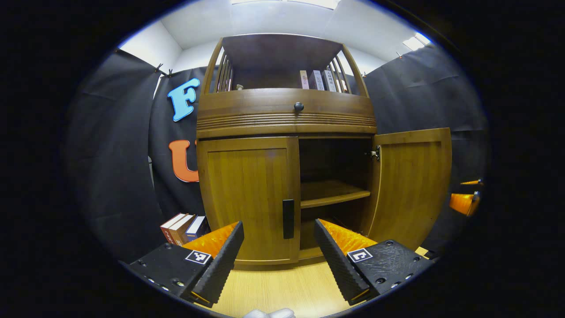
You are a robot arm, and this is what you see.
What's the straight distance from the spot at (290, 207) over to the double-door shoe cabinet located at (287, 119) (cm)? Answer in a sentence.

As the crow flies, the spot at (290, 207) to the double-door shoe cabinet located at (287, 119) is 26.6 cm.

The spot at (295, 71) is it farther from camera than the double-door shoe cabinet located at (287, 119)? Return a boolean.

true

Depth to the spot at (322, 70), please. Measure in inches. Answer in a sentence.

The camera is separated from the spot at (322, 70) by 24.9 in.

